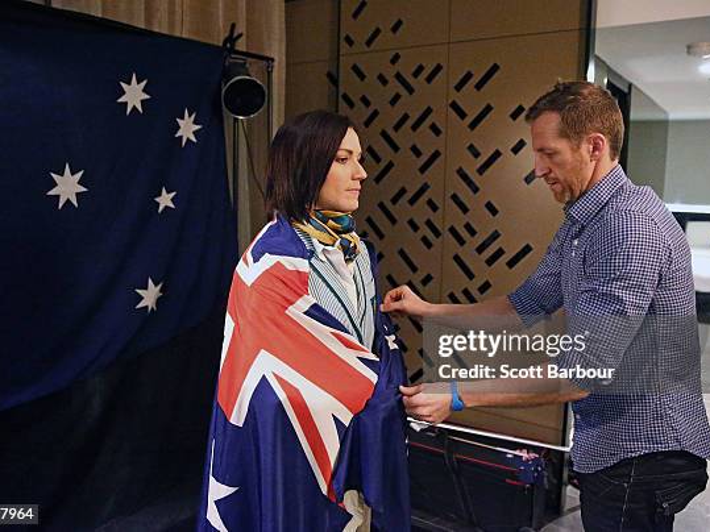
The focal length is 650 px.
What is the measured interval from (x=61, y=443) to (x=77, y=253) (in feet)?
2.41

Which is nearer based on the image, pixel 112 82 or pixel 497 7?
pixel 112 82

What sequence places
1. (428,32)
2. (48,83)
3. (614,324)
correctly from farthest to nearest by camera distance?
(428,32) > (48,83) > (614,324)

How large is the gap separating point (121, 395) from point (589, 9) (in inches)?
97.7

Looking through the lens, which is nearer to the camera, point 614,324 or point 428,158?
point 614,324

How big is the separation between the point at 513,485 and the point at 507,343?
0.76 meters

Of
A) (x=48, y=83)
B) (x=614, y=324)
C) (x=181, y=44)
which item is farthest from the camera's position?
(x=181, y=44)

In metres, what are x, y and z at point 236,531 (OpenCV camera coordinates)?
(-0.30, 0.67, 1.65)

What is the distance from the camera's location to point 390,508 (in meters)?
1.60

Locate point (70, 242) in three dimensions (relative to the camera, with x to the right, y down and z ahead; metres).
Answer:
(-1.03, -0.08, 2.37)

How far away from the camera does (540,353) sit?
2.22 m

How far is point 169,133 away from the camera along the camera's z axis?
8.79ft

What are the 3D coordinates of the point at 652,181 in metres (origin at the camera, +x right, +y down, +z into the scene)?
(1.20, -0.34, 2.64)

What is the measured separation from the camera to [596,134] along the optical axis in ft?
4.89

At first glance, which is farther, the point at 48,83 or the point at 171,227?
the point at 171,227

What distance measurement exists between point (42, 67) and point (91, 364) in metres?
1.07

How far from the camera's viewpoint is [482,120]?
3034mm

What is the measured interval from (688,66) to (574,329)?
165cm

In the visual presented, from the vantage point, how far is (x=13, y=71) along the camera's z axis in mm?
2154

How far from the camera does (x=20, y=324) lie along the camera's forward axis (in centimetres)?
225

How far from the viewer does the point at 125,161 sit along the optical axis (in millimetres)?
2533

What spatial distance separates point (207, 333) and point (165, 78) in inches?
44.2

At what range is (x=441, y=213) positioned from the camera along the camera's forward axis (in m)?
3.22
